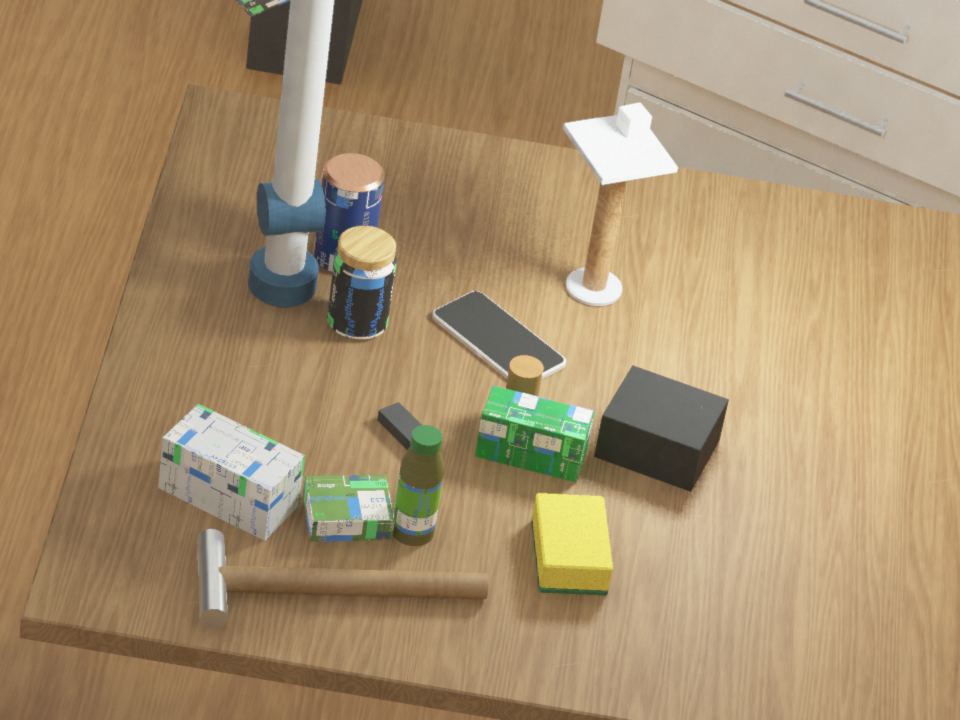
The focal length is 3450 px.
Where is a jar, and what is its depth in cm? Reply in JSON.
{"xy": [362, 283], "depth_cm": 359.3}
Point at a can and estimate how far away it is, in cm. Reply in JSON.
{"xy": [347, 201], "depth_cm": 366.0}
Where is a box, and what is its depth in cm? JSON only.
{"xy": [661, 428], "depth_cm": 351.2}
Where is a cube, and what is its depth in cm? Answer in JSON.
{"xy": [633, 120], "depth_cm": 363.2}
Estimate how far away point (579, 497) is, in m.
3.448
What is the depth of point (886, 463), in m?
3.604
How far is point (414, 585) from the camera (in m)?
3.348
